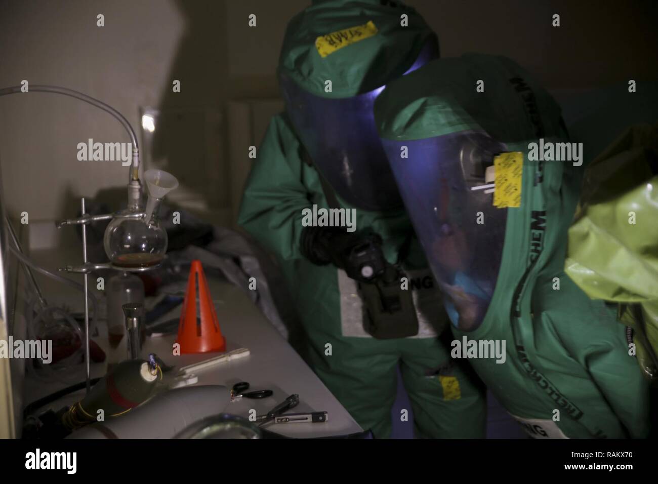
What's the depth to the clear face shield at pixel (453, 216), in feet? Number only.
6.9
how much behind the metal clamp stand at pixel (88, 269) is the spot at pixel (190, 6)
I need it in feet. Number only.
4.5
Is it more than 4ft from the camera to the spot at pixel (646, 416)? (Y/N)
Y
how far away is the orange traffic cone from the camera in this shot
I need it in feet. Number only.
7.2
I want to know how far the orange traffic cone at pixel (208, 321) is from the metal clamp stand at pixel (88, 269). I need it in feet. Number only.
1.2
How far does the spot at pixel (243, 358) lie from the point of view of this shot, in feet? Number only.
7.1
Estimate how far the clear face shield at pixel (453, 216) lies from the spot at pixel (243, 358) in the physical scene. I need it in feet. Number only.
1.8
